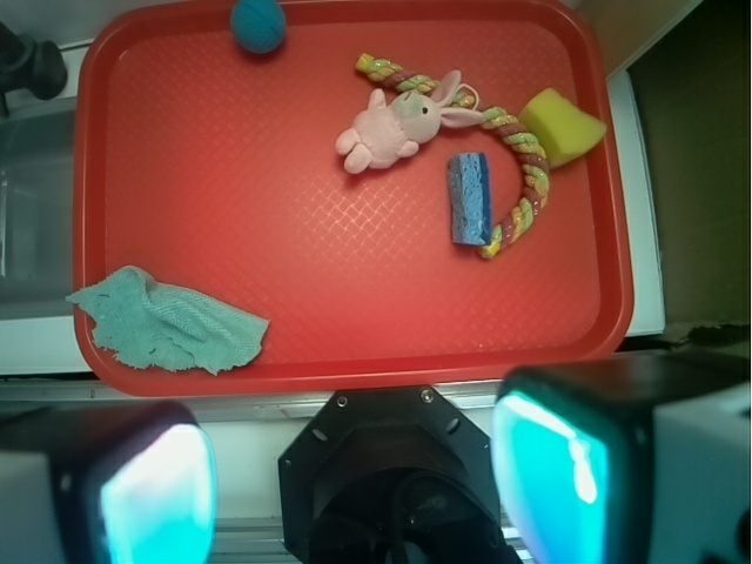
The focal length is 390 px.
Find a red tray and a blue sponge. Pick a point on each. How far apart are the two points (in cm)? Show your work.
Red tray: pixel (351, 306), depth ≈ 28.8 cm
Blue sponge: pixel (470, 197), depth ≈ 26.7 cm
Offset in the image plane ≈ 11.2 cm
Depth offset = 28.8 − 26.7 = 2.1 cm
Distance = √(offset in the image plane² + depth offset²) = √(11.2² + 2.1²) = 11.4 cm
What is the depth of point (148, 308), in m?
0.272
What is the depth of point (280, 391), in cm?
27.5
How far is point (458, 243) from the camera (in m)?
0.290
